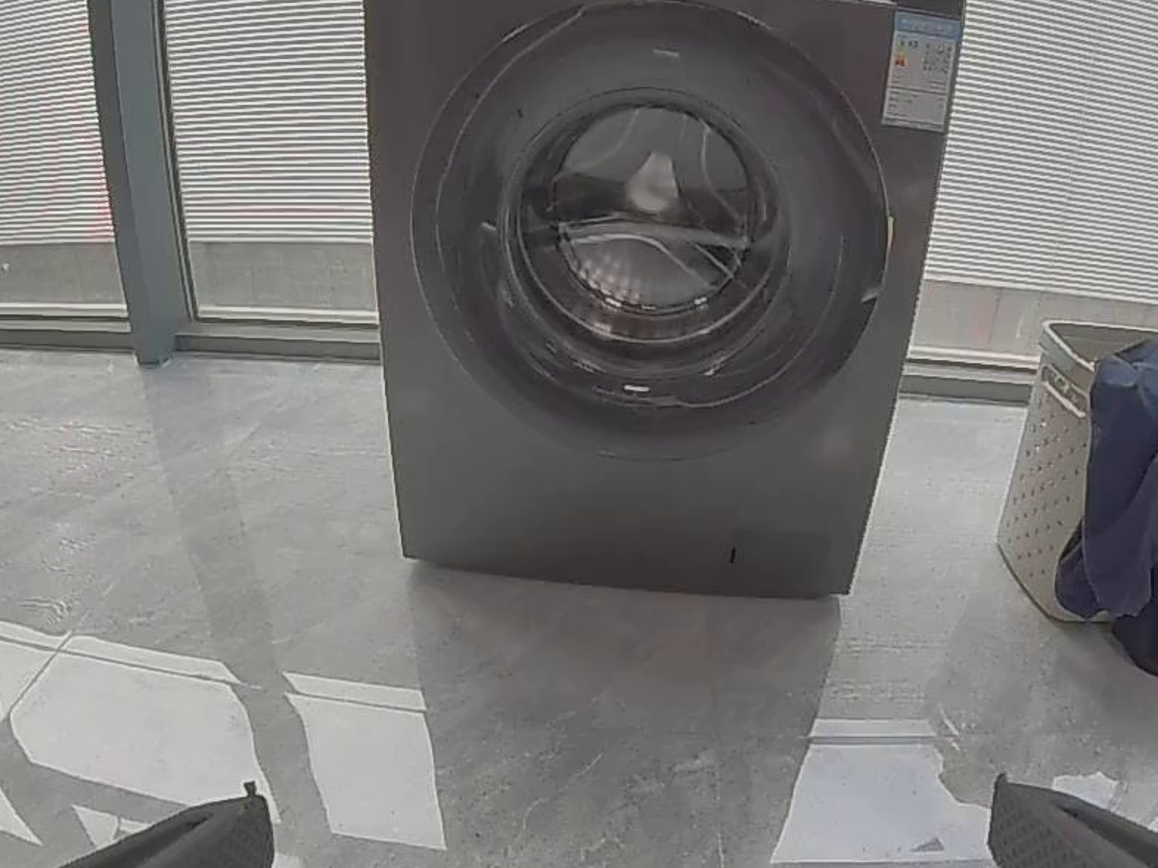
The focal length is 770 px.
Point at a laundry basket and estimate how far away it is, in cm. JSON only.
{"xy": [1043, 510], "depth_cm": 96.1}
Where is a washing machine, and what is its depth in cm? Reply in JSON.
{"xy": [660, 92], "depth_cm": 69.0}
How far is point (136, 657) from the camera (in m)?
0.814
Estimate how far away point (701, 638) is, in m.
0.916
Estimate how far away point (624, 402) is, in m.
0.829
